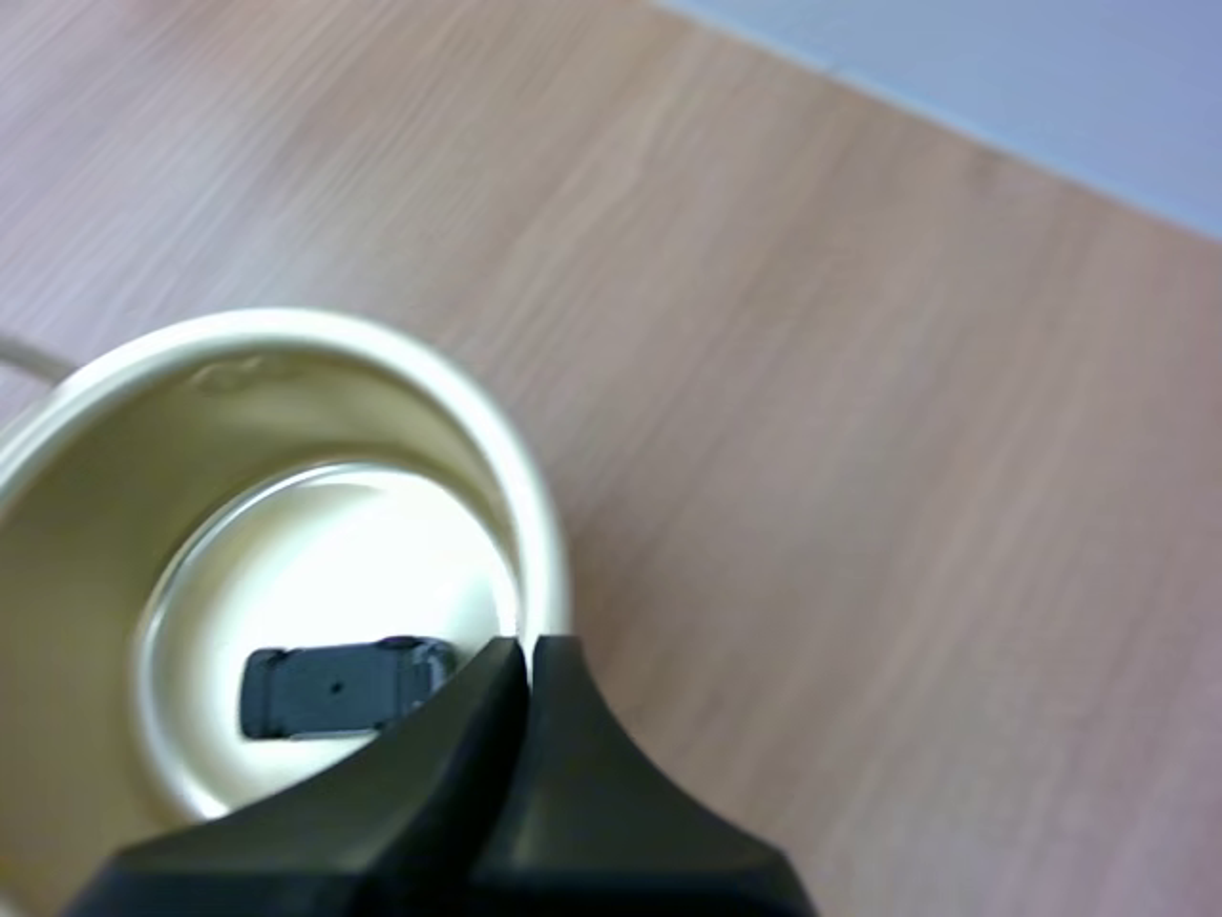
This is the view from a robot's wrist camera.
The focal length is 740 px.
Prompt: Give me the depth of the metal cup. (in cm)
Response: 19.5

